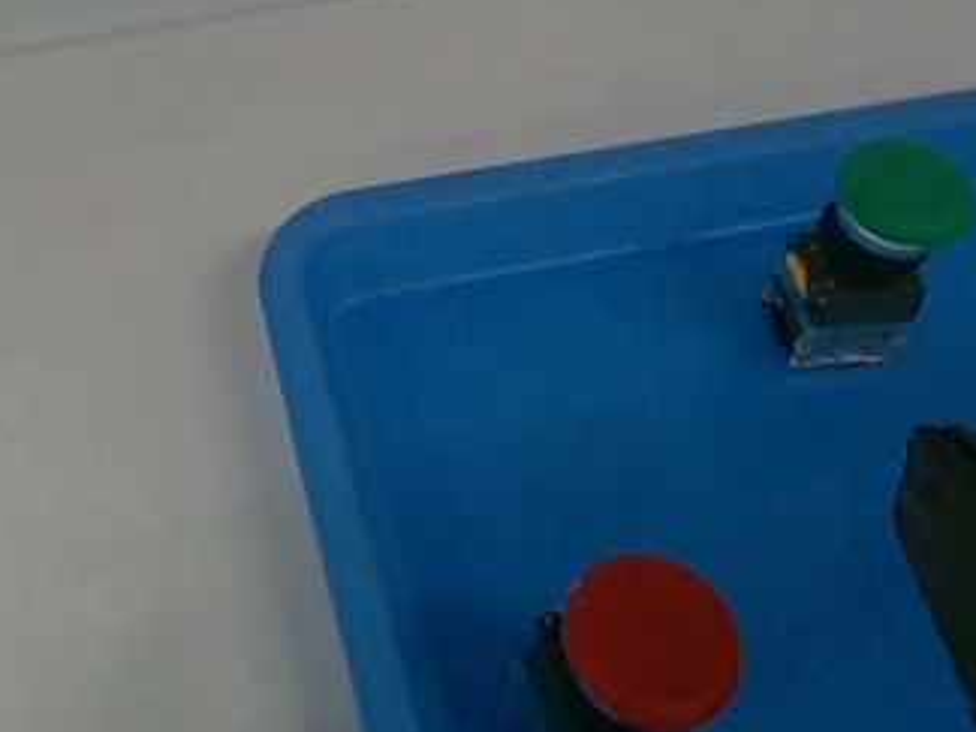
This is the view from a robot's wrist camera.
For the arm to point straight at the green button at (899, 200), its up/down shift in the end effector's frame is 4.1 inches down.
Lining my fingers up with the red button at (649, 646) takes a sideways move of 2.6 inches right.
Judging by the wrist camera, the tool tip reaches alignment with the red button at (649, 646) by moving down.
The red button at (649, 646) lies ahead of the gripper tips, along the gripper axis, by 4.0 inches.
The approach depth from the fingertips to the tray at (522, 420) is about 8.7 inches.
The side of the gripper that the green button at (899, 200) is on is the right.
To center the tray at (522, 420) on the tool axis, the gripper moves 2.3 inches right and 7.2 inches down.
